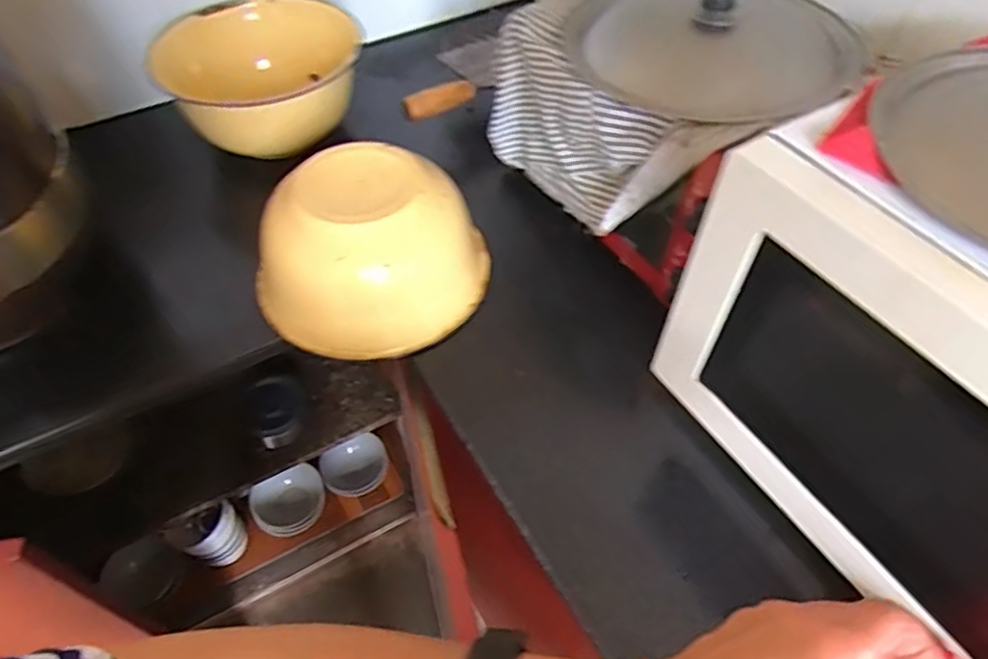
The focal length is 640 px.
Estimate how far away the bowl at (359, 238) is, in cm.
62.6
